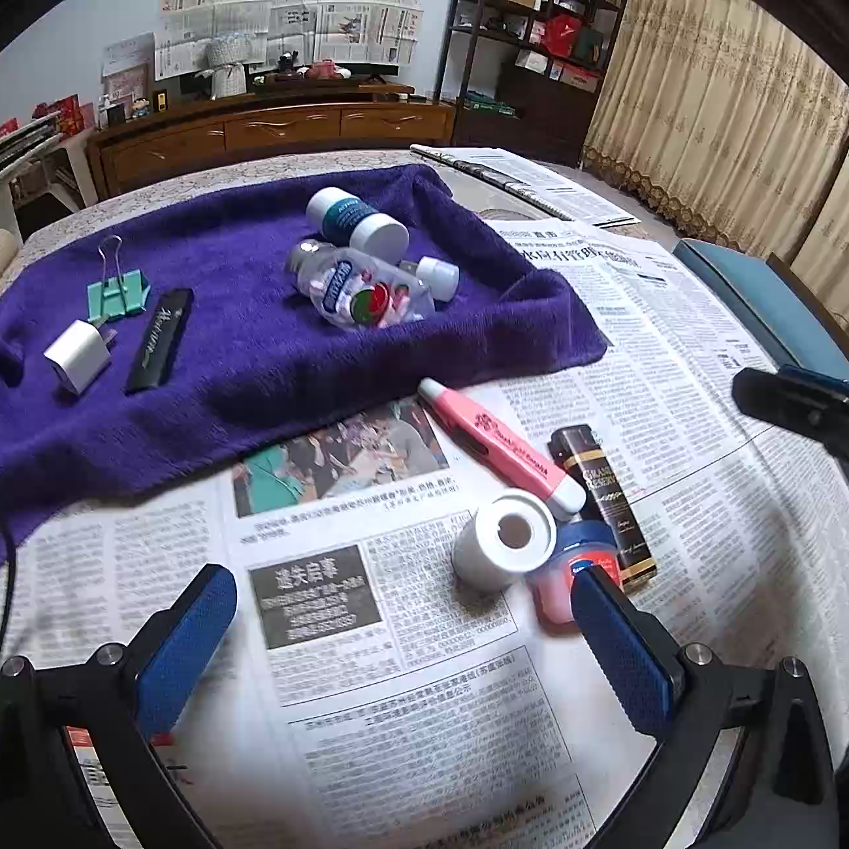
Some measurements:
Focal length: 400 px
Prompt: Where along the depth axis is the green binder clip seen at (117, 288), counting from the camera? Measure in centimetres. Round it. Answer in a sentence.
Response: In camera coordinates, the green binder clip seen at (117, 288) has a depth of 19 cm.

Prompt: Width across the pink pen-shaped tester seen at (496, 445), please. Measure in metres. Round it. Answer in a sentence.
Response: A grasp on the pink pen-shaped tester seen at (496, 445) requires a jaw opening of about 0.02 m.

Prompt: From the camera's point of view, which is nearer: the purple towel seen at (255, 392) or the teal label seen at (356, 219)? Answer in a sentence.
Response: Comparing the purple towel seen at (255, 392) with the teal label seen at (356, 219), the nearer to the camera is the purple towel.

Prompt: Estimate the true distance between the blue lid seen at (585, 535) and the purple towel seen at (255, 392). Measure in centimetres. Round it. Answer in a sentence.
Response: In the real scene, the blue lid seen at (585, 535) and the purple towel seen at (255, 392) are separated by 13 cm, point to point.

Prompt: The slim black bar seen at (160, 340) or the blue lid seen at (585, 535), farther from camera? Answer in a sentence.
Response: Depth comparison of the slim black bar seen at (160, 340) and the blue lid seen at (585, 535): the farther is the slim black bar.

